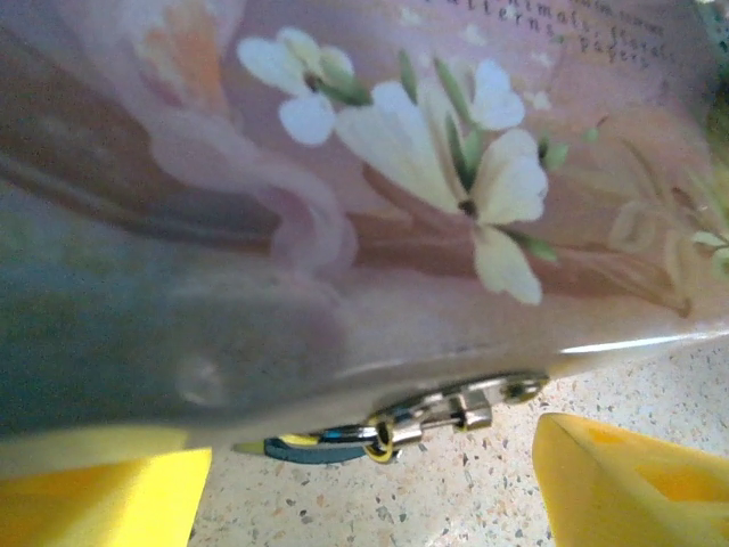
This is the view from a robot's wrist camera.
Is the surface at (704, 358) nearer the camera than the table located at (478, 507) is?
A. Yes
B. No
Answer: B. No
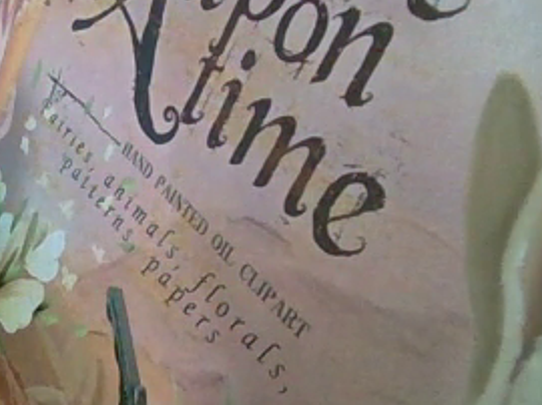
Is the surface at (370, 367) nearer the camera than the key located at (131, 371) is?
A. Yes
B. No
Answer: A. Yes
